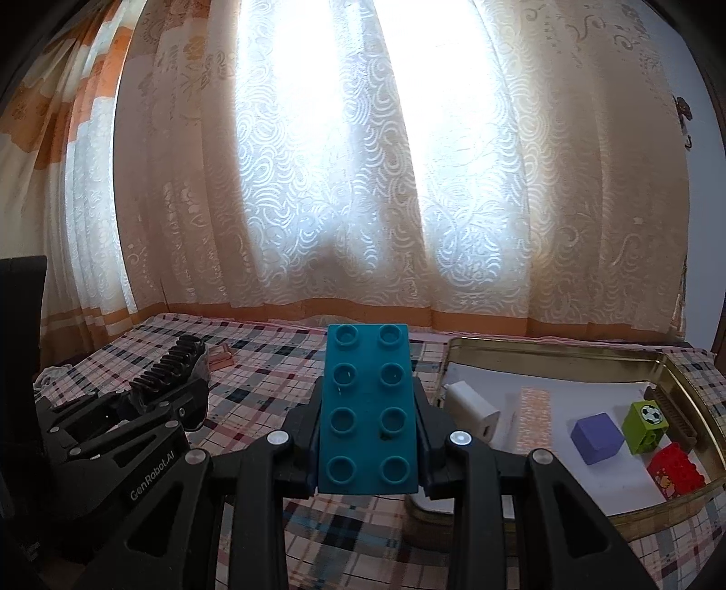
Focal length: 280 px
A vertical partition drawn in the image halfway between the teal studded toy brick @ 366,410 and the purple cube @ 588,433 splits the picture in two. Which part holds the teal studded toy brick @ 366,410: right or left? left
If a text caption were centered exactly between the purple cube @ 588,433 and the teal studded toy brick @ 366,410, on which side of the caption would the teal studded toy brick @ 366,410 be: right or left? left
